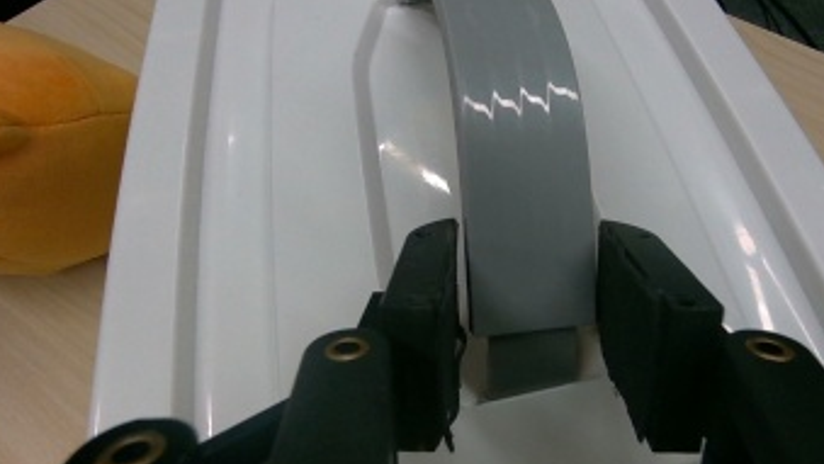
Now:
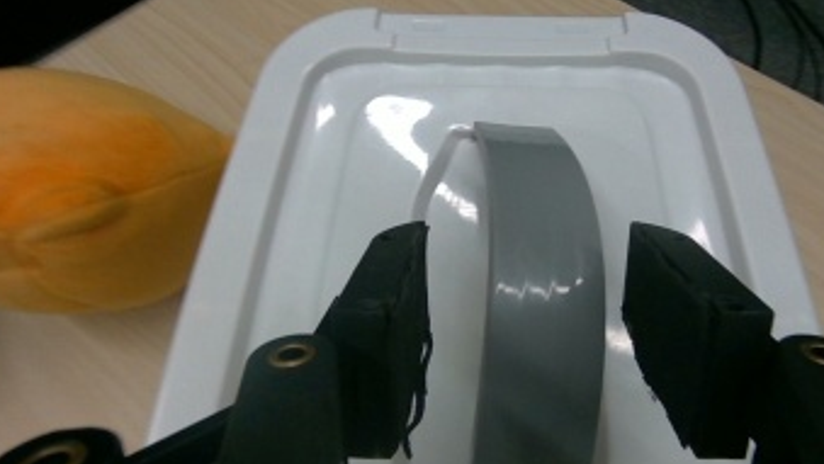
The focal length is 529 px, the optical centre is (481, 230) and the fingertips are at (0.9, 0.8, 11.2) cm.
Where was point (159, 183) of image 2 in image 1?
[69, 120]
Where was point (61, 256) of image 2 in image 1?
out of view
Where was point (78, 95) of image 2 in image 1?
out of view
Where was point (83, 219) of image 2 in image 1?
out of view
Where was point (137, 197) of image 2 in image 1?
[42, 130]
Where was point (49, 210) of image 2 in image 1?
out of view
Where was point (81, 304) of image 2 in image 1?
out of view
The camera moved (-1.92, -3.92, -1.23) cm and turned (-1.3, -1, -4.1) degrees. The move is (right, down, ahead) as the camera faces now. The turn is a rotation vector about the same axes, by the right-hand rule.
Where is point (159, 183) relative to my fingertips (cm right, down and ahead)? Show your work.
Same point in image 1: (69, 120)
Lens distortion: small
Corrected for the turn = (69, 120) rotated by (1.3, 1, 4.1) degrees = (91, 80)
Disparity in y = 80 - 183 = -103 px
Pixels from centre = 80 - 230 = -150 px
Depth = (focal length * move down - pixels from centre * move ahead) / disparity = (529 * (-3.92) - (-150) * (-1.23)) / (-103) = (-2073.68 - 184.5) / (-103) = -2258.18 / (-103) = 21.9 cm
Right of the camera = (x - centre x) * depth / focal length = (159 - 481) * 21.9 / 529 = -13.3 cm
Down from the camera = (y - centre y) * depth / focal length = (183 - 230) * 21.9 / 529 = -1.9 cm
From the fingertips = (right, down, depth) - fingertips = (-13.3, -1.9, 21.9) - (0.9, 0.8, 11.2) = (-14.2, -2.7, 10.7) cm
Between the fingers? no
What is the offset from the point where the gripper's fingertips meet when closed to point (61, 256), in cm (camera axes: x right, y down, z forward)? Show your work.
Same point in image 1: out of view, so can't triangulate
Estimated depth ≈ 19.3 cm
Right of the camera ≈ -15.5 cm
Down from the camera ≈ 1.0 cm
From the fingertips = (right, down, depth) - fingertips = (-15.5, 1.0, 19.3) - (0.9, 0.8, 11.2) = (-16.4, 0.2, 8.1) cm
Between the fingers? no
